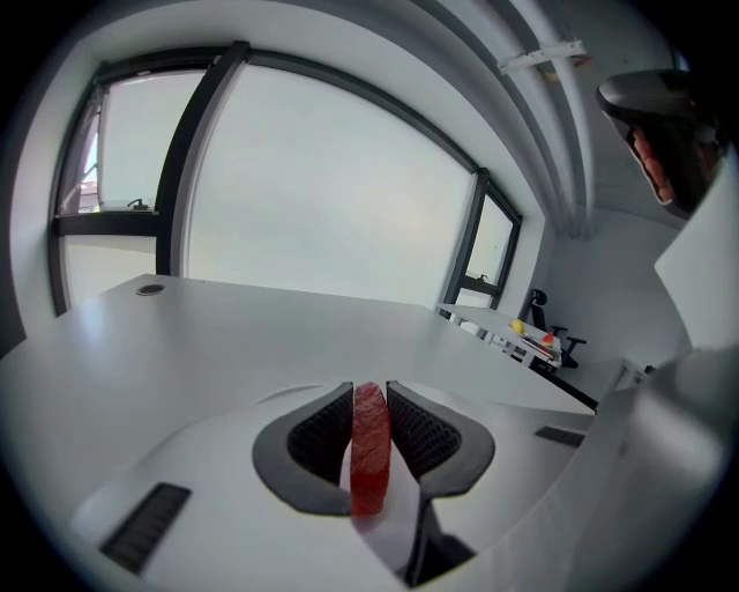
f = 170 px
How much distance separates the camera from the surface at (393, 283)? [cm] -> 106.6
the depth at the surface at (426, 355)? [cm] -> 32.2
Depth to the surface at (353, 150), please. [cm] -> 69.0
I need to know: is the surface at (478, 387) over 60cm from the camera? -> no
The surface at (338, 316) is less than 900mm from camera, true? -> yes
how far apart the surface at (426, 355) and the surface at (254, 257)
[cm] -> 76.1
